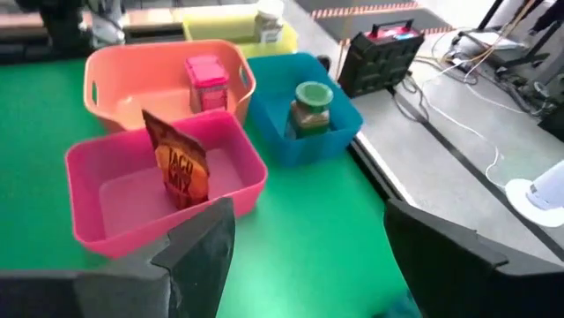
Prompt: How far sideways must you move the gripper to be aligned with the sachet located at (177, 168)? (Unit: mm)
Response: Left: 124 mm

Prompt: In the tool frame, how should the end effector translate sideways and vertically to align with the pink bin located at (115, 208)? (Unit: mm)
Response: Left: 209 mm, down: 112 mm

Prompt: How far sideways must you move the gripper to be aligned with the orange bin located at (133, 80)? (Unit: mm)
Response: Left: 246 mm

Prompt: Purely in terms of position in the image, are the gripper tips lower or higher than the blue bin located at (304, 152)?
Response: Lower

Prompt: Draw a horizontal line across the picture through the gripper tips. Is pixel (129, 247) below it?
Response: Yes

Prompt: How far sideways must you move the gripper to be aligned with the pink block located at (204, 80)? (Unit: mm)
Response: Left: 117 mm

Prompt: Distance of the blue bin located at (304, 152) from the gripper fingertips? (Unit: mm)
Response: About 277 mm

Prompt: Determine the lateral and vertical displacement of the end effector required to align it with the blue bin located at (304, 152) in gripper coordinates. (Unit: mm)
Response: Right: 15 mm, down: 69 mm

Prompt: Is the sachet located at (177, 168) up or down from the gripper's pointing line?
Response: Down

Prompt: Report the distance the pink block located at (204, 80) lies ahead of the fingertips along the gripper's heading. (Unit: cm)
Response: About 29.1 cm

